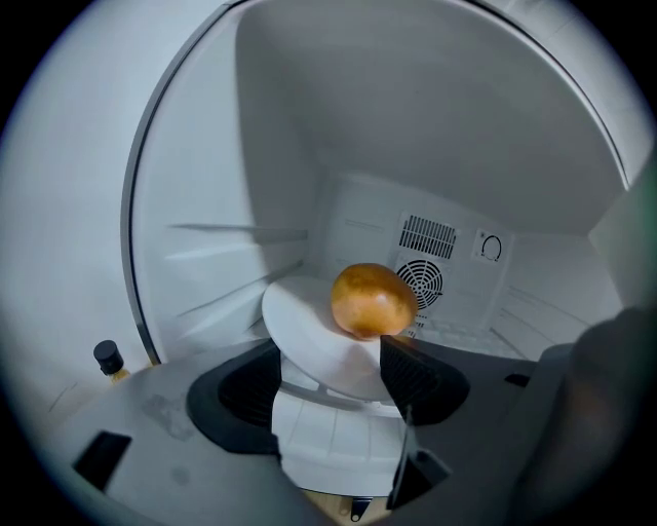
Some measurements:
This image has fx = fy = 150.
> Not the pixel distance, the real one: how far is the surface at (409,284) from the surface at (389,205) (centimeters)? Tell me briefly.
11.1 centimetres
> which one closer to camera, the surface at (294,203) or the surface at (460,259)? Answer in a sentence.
The surface at (294,203) is in front.
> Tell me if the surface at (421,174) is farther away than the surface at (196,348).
yes
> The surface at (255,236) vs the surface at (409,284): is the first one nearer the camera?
yes
